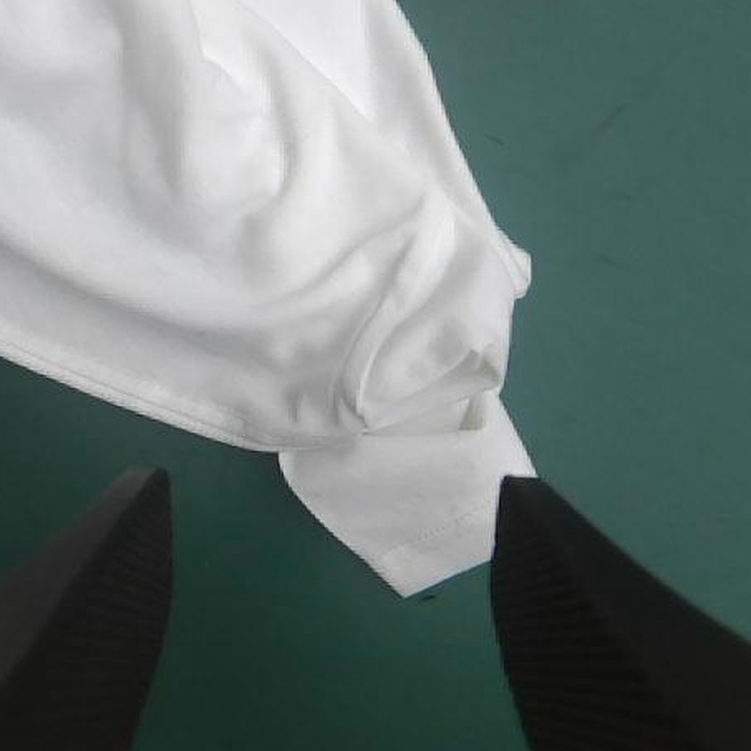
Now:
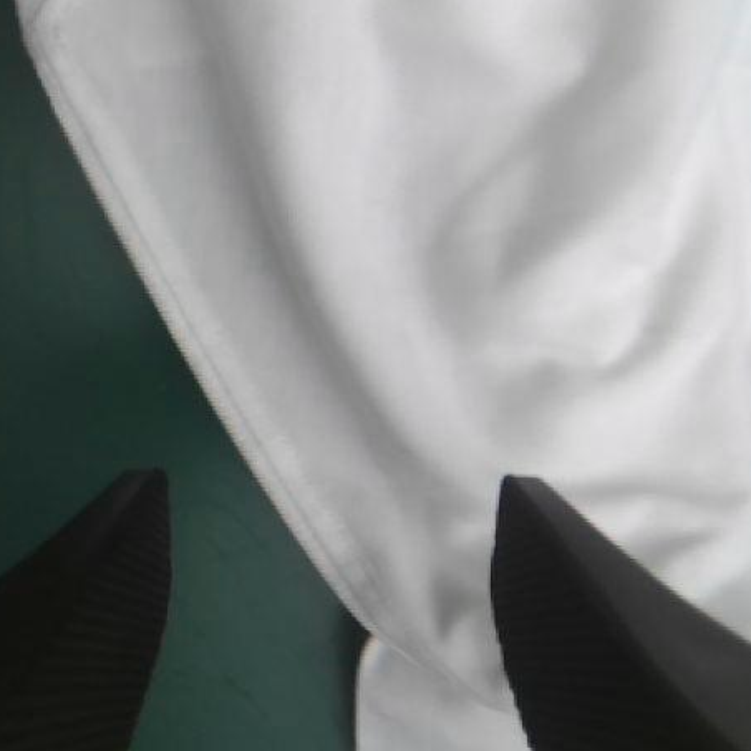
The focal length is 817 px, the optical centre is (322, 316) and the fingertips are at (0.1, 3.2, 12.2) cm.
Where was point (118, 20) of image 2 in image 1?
out of view
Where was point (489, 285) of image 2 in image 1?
[171, 199]
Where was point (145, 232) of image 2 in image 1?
out of view
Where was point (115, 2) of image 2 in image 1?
out of view
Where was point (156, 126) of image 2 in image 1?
out of view
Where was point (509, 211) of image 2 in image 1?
[149, 147]
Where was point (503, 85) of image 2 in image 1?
[87, 80]
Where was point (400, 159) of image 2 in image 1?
[70, 169]
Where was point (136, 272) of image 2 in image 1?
out of view
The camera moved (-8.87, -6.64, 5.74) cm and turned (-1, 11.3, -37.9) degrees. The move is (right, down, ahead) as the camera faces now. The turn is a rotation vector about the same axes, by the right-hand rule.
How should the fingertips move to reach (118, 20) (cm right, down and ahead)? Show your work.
Same point in image 1: out of view, so can't triangulate
Depth by eye ≈ 16.6 cm
Right of the camera = (x - centre x) × depth / focal length = (118 - 322) × 16.6 / 817 = -4.1 cm
Down from the camera = (y - centre y) × depth / focal length = (20 - 316) × 16.6 / 817 = -6.0 cm
Offset = (right, down, depth) - fingertips = (-4.1, -6.0, 16.6) - (0.1, 3.2, 12.2) = (-4.2, -9.2, 4.4) cm
Between the fingers? no
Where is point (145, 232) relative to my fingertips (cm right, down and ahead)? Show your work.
Same point in image 1: out of view, so can't triangulate
Depth by eye ≈ 17.5 cm
Right of the camera = (x - centre x) × depth / focal length = (145 - 322) × 17.5 / 817 = -3.8 cm
Down from the camera = (y - centre y) × depth / focal length = (232 - 316) × 17.5 / 817 = -1.8 cm
Offset = (right, down, depth) - fingertips = (-3.8, -1.8, 17.5) - (0.1, 3.2, 12.2) = (-3.9, -5.0, 5.3) cm
Between the fingers? no
